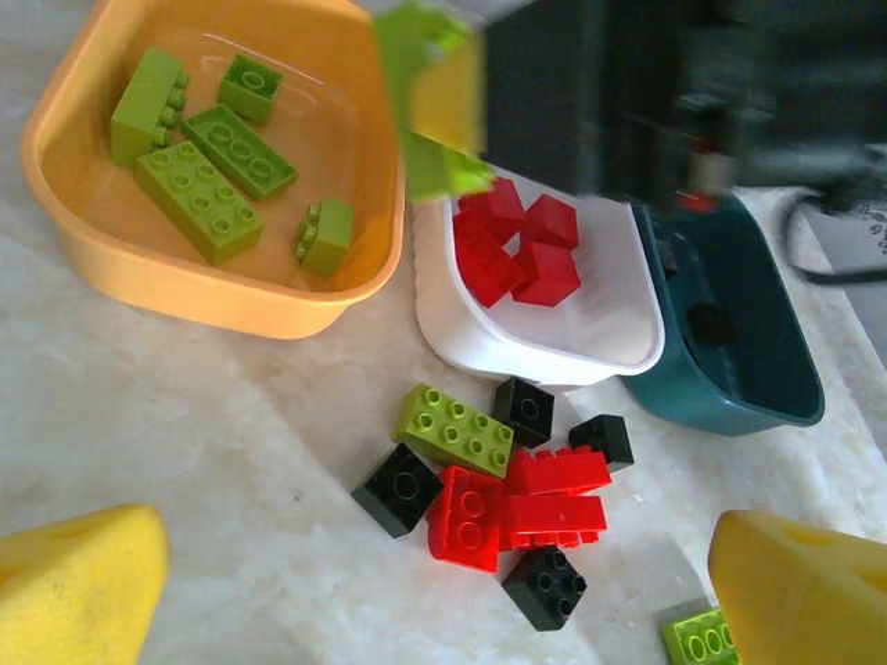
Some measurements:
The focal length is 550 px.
Tell me whether the orange tray at (330, 125) is left or right of the white tray at (604, 333) in the image.
left
Does the lime eight-stud brick at (445, 430) come in wider than 1 cm?
Yes.
Could you check if the lime eight-stud brick at (445, 430) is to the left or right of the white tray at (604, 333) in this image?
left
For moving the lime eight-stud brick at (445, 430) to the orange tray at (330, 125), state the direction in the image: up or down.
up
relative to the orange tray at (330, 125), is the white tray at (604, 333) down or up in the photo
down
